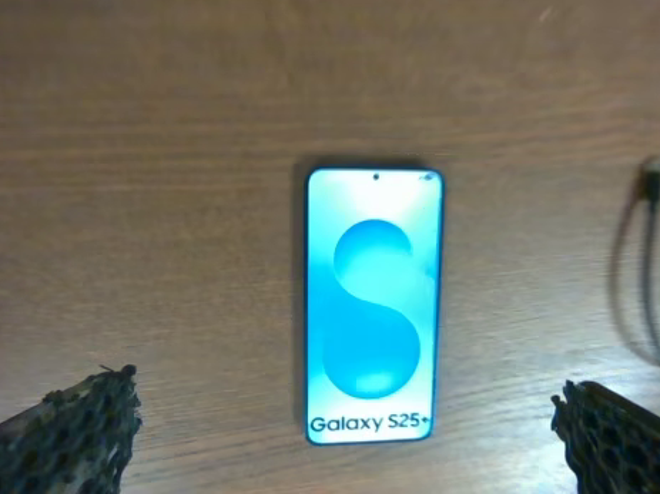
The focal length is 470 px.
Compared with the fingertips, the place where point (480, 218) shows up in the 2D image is higher.
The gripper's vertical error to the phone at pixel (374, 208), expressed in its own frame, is 1 in down.
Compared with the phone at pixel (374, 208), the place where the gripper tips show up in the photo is lower.
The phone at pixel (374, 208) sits 6 in from the gripper's fingertips.
